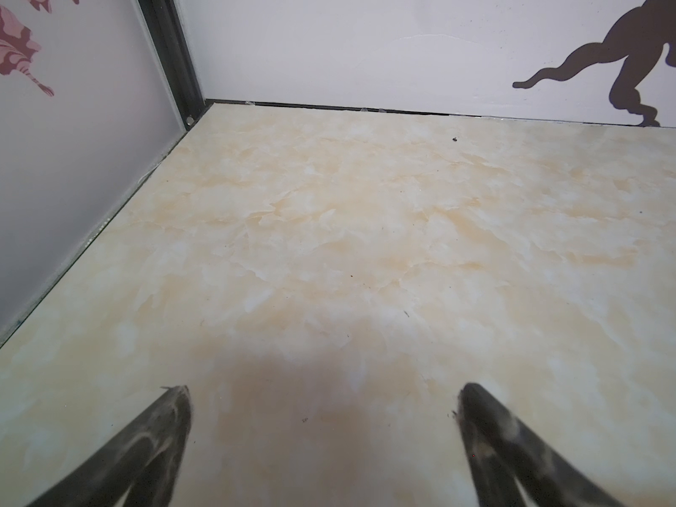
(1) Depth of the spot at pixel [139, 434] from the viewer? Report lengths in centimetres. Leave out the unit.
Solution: 6.7
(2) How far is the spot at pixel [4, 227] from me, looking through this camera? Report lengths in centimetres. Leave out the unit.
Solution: 21.8
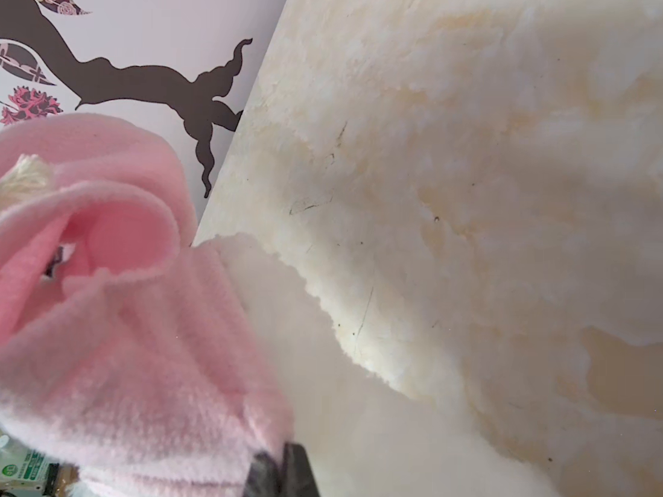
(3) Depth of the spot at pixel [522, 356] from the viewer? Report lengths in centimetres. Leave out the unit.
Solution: 20.1
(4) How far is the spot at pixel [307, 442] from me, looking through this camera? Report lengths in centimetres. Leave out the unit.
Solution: 14.6
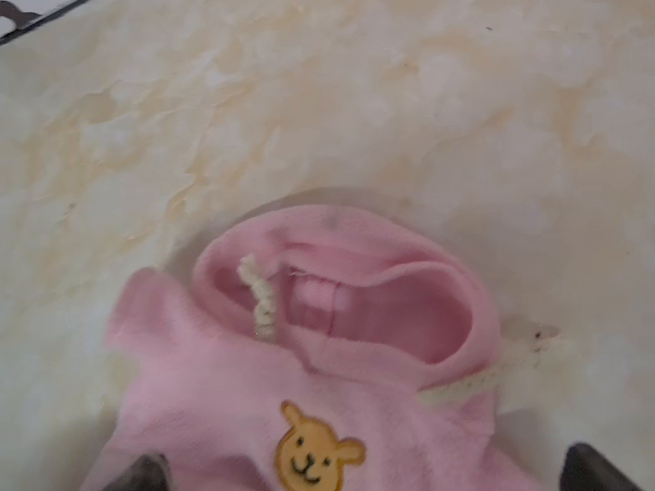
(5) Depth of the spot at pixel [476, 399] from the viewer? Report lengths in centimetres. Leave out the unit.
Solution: 15.9
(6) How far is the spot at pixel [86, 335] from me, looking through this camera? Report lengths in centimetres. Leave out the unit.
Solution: 24.6
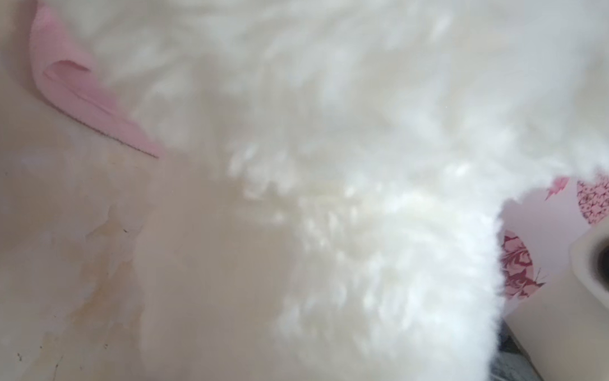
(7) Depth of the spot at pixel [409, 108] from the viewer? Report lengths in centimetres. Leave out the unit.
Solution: 4.6
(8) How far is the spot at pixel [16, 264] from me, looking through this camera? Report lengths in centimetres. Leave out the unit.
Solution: 20.6
